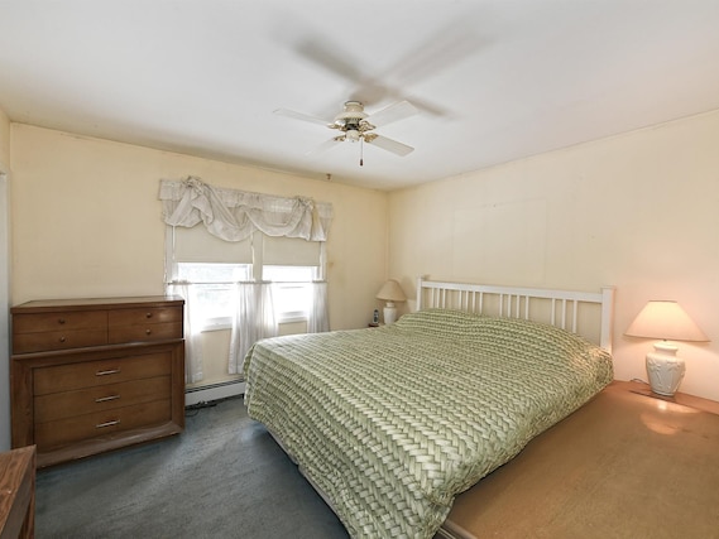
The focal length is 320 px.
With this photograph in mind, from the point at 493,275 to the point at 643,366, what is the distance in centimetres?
134

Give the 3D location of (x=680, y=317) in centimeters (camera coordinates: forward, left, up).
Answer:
(200, -201, -30)

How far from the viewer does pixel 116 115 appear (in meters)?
2.30

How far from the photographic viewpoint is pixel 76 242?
271cm

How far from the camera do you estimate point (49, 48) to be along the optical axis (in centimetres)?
158

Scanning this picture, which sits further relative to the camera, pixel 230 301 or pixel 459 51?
pixel 230 301

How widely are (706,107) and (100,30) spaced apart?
3385 mm

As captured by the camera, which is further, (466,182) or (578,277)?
(466,182)

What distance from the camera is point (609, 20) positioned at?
4.30 feet

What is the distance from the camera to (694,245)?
6.97 feet

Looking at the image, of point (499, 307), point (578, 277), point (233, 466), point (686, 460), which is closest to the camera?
point (686, 460)

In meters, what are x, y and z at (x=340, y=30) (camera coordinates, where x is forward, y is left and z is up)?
(1.42, 0.08, 1.04)

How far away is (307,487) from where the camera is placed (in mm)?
2040

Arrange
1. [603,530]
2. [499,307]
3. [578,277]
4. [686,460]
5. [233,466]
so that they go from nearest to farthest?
[603,530] < [686,460] < [233,466] < [578,277] < [499,307]

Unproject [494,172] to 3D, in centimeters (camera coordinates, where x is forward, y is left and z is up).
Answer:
(326, -137, 99)

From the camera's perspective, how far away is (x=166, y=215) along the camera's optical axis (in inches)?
119

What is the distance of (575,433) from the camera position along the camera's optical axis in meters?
1.73

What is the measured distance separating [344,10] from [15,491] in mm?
1966

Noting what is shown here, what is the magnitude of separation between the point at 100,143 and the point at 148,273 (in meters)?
1.15

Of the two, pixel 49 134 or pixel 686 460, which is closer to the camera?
pixel 686 460

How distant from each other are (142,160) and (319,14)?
2.41m

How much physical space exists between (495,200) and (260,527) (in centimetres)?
320

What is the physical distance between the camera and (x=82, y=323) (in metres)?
2.31
